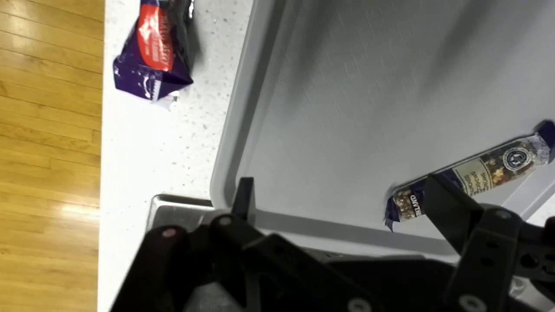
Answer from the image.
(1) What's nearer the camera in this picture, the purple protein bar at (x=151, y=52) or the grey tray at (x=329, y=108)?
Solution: purple protein bar
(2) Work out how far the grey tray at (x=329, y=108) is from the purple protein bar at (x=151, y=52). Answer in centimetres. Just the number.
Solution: 12.8
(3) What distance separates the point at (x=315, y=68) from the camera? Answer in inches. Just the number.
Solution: 8.7
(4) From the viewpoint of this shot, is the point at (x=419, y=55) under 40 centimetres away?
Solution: yes
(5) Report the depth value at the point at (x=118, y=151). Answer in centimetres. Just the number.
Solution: 25.0
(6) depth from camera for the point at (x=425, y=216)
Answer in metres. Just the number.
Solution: 0.319
